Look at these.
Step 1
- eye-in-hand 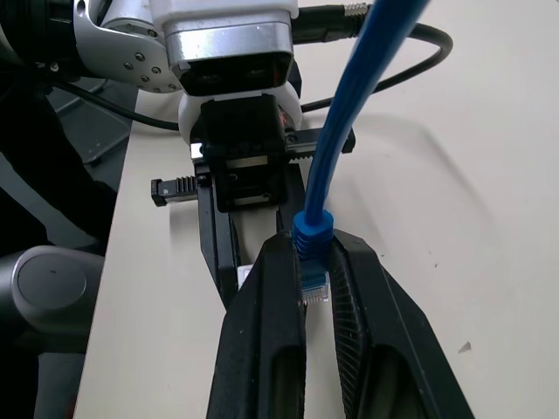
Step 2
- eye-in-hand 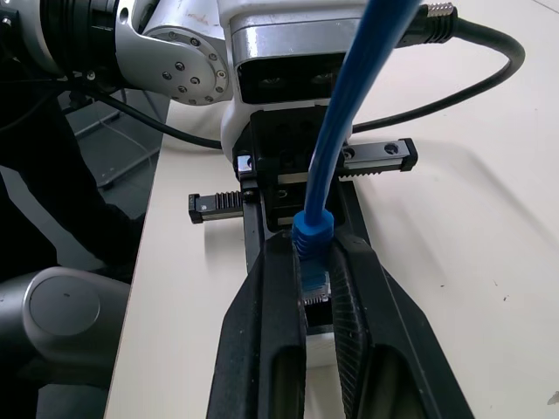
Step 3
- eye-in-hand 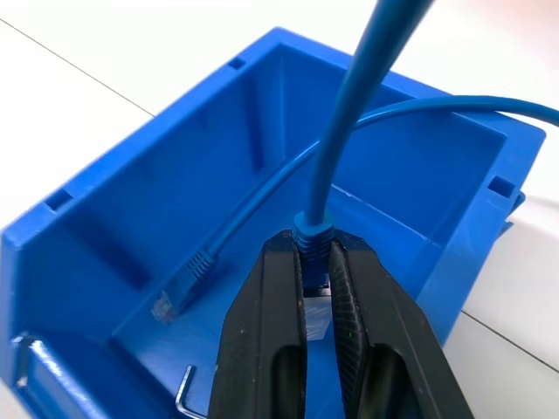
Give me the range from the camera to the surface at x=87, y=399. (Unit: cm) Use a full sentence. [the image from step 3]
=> Measured from the camera, the surface at x=87, y=399 is 10.1 centimetres away.
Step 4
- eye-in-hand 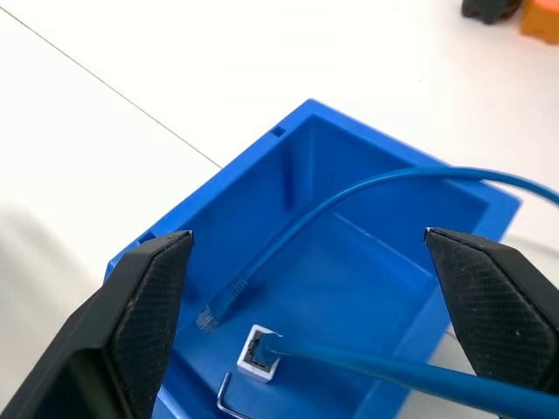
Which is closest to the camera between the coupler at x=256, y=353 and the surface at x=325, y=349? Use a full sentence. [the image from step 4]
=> Of the coupler at x=256, y=353 and the surface at x=325, y=349, nearest the camera position is the surface at x=325, y=349.
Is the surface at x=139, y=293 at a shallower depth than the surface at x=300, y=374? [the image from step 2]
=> No
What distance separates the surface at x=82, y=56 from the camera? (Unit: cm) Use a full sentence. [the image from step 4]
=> The estimated depth of the surface at x=82, y=56 from the camera is 41.0 centimetres.
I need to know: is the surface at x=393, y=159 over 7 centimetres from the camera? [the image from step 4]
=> Yes
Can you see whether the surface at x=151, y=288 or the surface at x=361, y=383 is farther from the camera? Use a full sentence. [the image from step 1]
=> Given the surface at x=151, y=288 and the surface at x=361, y=383, the farther one from the lens is the surface at x=151, y=288.
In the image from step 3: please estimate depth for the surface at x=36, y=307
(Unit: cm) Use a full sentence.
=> The surface at x=36, y=307 lies at roughly 11.9 centimetres from the camera.
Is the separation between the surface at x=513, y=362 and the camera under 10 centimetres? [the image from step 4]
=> Yes
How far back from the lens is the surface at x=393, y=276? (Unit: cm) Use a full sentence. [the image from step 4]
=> The camera's distance to the surface at x=393, y=276 comes out to 21.0 centimetres.
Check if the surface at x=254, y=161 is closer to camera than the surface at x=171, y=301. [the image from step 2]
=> Yes
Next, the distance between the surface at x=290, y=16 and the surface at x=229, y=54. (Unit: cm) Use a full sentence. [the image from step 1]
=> As the crow flies, the surface at x=290, y=16 to the surface at x=229, y=54 is 2.5 centimetres.
